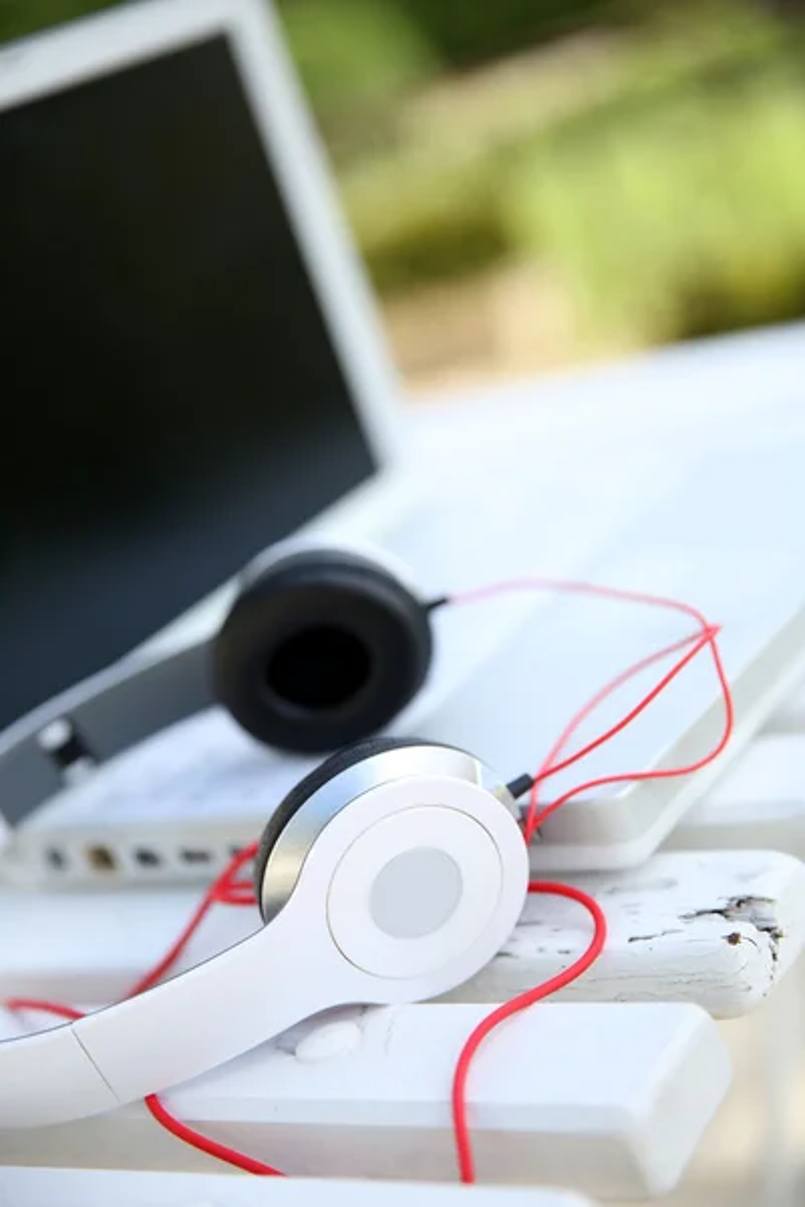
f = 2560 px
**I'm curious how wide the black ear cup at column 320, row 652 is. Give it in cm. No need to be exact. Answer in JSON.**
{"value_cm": 7}

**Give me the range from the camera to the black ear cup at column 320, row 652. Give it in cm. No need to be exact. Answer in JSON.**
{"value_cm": 79}

